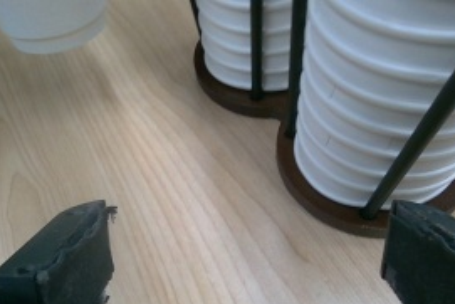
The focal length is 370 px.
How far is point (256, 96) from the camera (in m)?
0.230
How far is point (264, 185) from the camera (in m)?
0.215
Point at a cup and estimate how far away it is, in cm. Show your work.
Location: (46, 26)
Edges: (0, 26), (103, 26)
Apparent span = 103 - 0 = 103 px
Actual span ~ 5.7 cm
Distance from the camera = focal length * actual span / apparent span = 370 * 5.7 / 103 = 20.5 cm
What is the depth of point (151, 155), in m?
0.236
